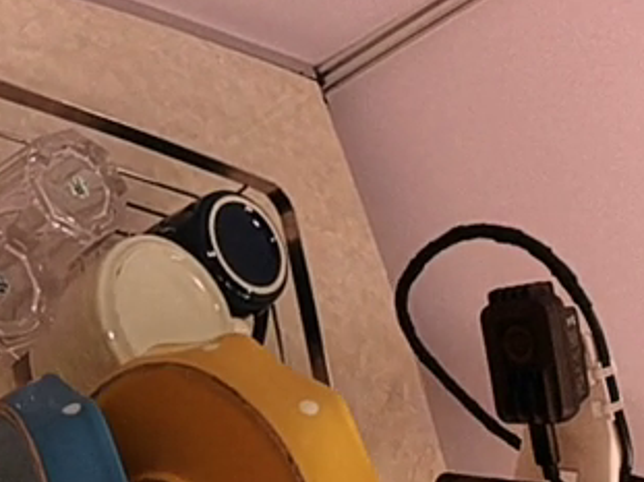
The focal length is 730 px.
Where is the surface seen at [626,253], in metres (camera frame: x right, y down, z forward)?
(0.346, 0.007, 0.785)

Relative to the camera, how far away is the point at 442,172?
926 mm

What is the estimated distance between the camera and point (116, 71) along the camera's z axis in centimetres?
62.4

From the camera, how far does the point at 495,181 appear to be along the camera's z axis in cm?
88.4

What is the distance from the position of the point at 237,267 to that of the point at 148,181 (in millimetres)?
177

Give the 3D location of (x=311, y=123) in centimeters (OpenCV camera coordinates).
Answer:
(-1.1, -14.2, 87.9)

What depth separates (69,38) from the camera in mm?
593

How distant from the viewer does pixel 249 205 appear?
0.488 metres

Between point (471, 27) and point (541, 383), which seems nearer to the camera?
point (541, 383)

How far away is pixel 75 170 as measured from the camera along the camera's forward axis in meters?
0.375

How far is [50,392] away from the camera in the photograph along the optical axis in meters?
0.260

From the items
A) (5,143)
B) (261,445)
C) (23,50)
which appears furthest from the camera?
(23,50)

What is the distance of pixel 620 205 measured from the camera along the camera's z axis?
794 millimetres

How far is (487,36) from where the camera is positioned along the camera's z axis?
0.900 metres

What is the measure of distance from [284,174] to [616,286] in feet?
1.284

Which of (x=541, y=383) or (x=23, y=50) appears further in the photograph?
(x=23, y=50)

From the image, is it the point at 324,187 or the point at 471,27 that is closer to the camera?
the point at 324,187

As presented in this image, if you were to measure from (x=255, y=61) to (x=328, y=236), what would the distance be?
224 millimetres

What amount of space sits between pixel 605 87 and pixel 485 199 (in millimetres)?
203

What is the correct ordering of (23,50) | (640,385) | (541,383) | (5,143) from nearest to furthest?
(541,383) < (5,143) < (23,50) < (640,385)

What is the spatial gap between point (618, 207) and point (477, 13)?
0.307m

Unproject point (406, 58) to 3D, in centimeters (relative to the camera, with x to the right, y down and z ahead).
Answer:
(11.8, -24.4, 96.5)

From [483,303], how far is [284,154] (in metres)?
0.296
